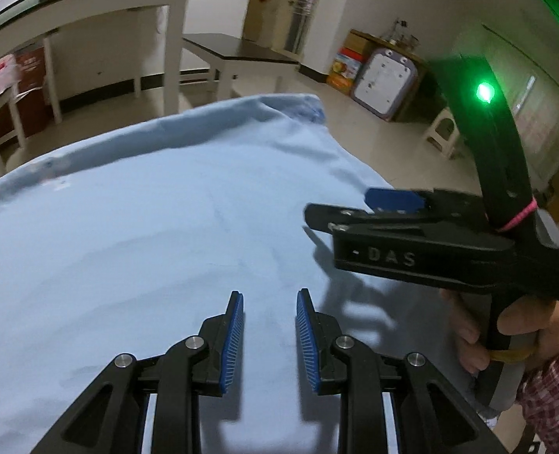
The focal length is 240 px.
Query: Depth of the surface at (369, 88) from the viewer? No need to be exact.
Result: roughly 194 cm
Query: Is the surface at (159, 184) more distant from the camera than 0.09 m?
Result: yes
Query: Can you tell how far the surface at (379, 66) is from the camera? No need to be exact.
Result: roughly 176 cm
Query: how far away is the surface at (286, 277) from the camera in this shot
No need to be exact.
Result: roughly 16 cm
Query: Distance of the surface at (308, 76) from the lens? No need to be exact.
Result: roughly 235 cm
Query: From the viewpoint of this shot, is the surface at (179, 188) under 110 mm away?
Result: no
